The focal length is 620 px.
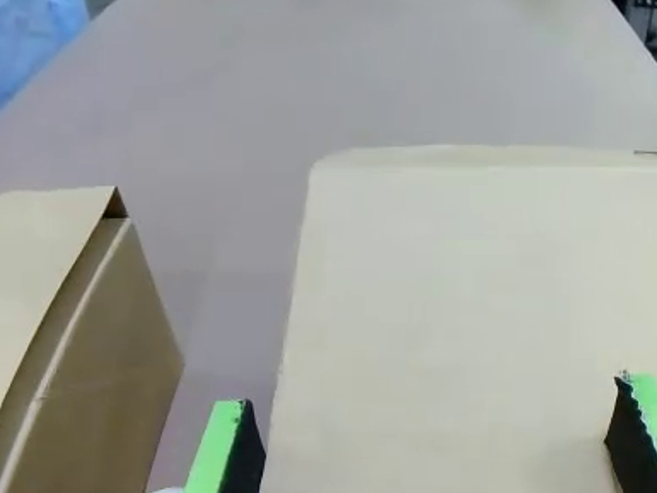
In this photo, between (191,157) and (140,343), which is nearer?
(140,343)

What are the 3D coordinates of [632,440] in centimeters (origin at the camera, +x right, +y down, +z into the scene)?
(6.2, 4.1, 11.3)

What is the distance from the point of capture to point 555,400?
14.8 centimetres

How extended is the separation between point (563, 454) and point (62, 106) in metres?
0.496

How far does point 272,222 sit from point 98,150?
0.170 metres

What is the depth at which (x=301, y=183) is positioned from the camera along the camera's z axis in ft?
1.256

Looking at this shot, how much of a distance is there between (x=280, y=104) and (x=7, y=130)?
0.241 metres

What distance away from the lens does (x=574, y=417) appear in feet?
0.472

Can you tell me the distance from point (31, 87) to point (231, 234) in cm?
33.3

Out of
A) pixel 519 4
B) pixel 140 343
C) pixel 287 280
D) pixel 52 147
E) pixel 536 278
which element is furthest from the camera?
pixel 519 4

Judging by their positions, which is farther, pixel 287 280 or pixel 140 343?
pixel 287 280

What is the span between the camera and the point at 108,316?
0.689 ft

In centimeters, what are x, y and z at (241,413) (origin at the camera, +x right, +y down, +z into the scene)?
(-1.9, 3.5, 12.5)

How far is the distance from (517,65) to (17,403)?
0.461 metres

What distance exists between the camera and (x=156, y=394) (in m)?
0.252

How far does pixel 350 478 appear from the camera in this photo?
14.1 cm

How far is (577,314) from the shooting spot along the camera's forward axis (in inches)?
6.54

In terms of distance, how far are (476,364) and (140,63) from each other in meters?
0.486

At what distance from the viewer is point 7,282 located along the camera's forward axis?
190mm

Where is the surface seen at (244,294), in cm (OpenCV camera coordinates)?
(-4.3, 2.4, 31.3)

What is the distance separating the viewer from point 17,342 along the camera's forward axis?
0.561 feet

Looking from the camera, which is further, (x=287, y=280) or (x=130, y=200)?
(x=130, y=200)

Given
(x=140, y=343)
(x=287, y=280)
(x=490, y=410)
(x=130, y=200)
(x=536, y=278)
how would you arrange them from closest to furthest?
(x=490, y=410) → (x=536, y=278) → (x=140, y=343) → (x=287, y=280) → (x=130, y=200)
